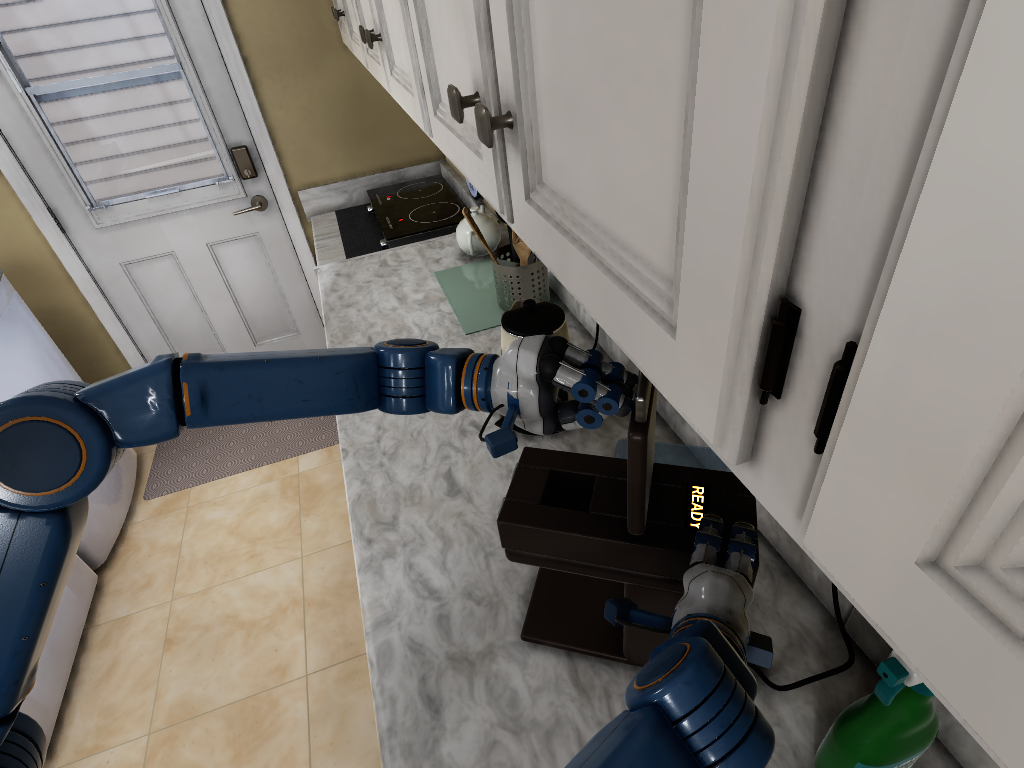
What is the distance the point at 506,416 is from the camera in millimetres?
526

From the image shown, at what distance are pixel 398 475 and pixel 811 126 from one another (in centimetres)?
95.0

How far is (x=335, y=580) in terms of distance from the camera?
199.0cm

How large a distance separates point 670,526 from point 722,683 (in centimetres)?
24.9

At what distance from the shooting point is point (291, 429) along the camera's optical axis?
104.82 inches

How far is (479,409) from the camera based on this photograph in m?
0.566

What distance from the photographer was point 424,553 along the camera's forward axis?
91.8 centimetres

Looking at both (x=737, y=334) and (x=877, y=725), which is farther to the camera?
(x=877, y=725)

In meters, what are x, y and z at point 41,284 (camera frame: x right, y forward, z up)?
(-1.959, 2.352, 0.414)

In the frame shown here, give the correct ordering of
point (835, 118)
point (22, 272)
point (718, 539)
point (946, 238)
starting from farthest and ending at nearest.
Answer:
point (22, 272), point (718, 539), point (835, 118), point (946, 238)

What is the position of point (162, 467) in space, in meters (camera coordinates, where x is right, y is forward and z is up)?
(-1.581, 2.554, -0.378)

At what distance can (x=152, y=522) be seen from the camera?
2304mm

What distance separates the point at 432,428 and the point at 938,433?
1.023 m

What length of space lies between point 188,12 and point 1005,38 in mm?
2595

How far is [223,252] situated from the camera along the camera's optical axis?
2.512 metres

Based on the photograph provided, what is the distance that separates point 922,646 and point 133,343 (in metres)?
3.062

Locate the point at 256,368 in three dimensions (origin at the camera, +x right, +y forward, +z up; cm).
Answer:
(-23.1, 51.2, 1.4)

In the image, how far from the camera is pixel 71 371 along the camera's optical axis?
2273 millimetres

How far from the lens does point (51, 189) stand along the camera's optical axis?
2183 mm

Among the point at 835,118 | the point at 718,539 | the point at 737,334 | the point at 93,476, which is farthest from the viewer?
the point at 718,539

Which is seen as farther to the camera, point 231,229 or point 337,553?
point 231,229

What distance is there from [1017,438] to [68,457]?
22.73 inches

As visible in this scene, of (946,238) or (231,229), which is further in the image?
(231,229)
